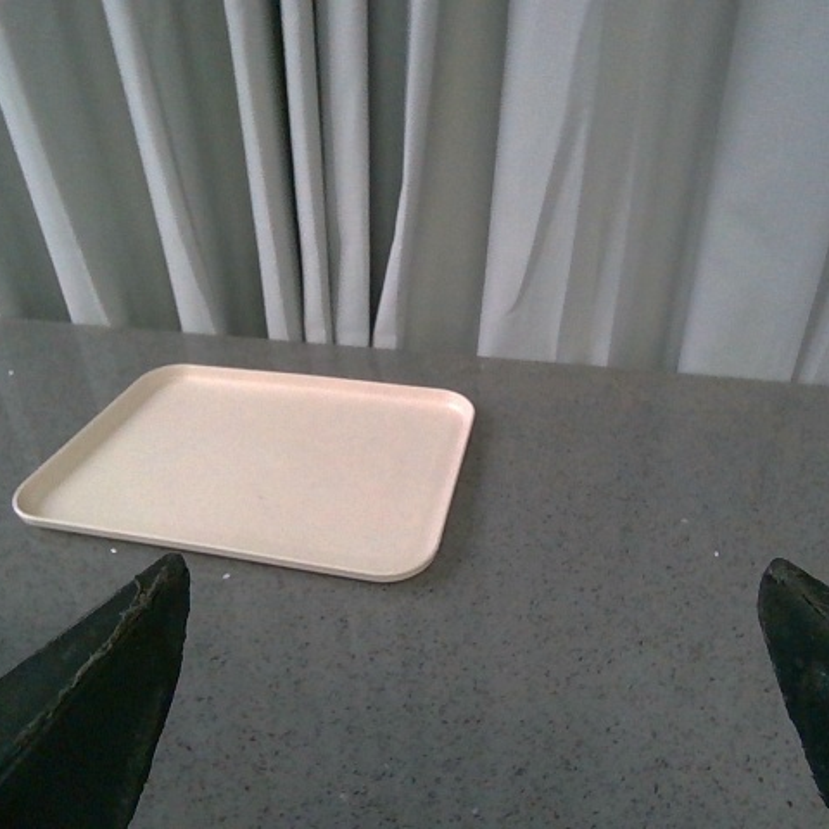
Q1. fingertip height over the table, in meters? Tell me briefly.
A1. The fingertips are 0.240m off the table.

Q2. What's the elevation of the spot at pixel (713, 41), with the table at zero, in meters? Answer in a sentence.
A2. Measured up from the table, the spot at pixel (713, 41) is at 0.281m.

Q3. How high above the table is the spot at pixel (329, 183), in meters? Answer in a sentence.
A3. Relative to the table, the height of the spot at pixel (329, 183) is 0.165m.

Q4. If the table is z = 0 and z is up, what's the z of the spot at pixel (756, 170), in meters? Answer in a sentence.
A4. Relative to the table, the height of the spot at pixel (756, 170) is 0.194m.

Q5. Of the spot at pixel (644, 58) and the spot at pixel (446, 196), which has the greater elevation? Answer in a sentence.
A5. Of the spot at pixel (644, 58) and the spot at pixel (446, 196), the spot at pixel (644, 58) is higher.

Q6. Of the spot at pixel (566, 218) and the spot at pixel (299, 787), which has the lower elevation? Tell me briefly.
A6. The one that's lower is the spot at pixel (299, 787).

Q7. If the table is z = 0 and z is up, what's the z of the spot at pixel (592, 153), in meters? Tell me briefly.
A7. The spot at pixel (592, 153) is 0.202m above the table.

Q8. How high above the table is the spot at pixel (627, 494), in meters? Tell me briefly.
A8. The spot at pixel (627, 494) is 0.000m above the table.

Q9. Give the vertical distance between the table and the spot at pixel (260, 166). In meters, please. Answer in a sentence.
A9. Relative to the table, the height of the spot at pixel (260, 166) is 0.181m.

